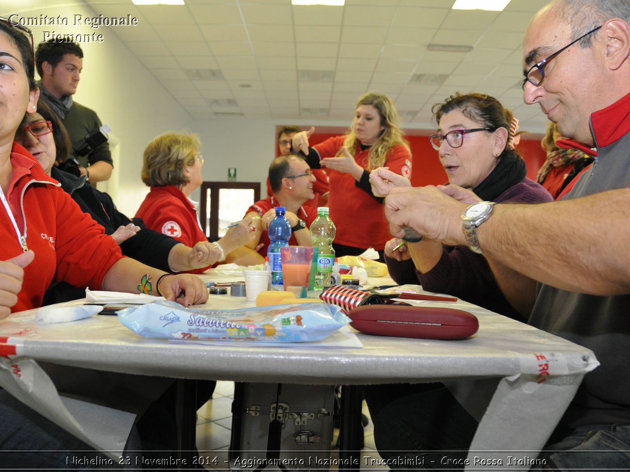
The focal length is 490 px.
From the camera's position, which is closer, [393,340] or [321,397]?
[393,340]

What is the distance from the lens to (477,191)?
168 centimetres

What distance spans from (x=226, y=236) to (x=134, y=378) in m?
1.43

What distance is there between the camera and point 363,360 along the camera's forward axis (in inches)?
23.4

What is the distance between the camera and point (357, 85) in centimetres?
763

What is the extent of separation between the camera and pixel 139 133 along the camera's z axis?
687 centimetres

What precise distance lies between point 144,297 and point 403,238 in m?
0.68

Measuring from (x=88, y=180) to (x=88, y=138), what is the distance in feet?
0.81

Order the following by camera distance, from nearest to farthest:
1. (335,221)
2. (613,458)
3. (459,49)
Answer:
(613,458) < (335,221) < (459,49)

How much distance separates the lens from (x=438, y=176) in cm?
1032

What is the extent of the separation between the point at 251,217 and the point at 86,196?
1003mm

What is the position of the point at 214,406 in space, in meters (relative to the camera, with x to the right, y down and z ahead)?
(-0.53, 0.91, 2.61)

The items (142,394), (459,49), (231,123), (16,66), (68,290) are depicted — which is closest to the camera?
(142,394)

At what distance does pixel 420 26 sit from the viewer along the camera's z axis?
18.3 feet

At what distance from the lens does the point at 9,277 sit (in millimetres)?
738

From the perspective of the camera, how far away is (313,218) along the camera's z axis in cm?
346

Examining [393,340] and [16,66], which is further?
[16,66]

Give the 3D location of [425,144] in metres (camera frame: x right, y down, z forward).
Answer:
(2.31, -1.92, 10.38)

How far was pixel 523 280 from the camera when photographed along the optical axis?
3.92 feet

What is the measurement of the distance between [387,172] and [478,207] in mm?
520

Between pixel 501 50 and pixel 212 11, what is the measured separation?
11.7ft

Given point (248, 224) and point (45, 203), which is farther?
point (248, 224)

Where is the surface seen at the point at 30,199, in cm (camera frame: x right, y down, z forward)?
(-66, -8, 114)
